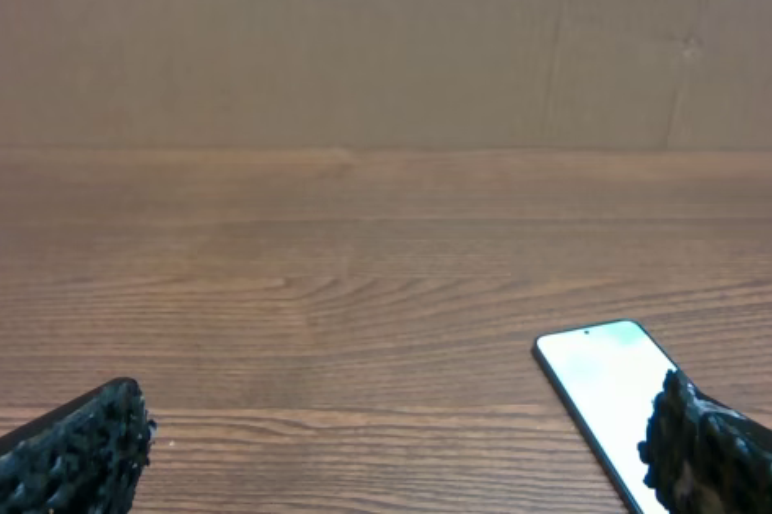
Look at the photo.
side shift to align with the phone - right by 119 mm
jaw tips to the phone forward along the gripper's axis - 179 mm
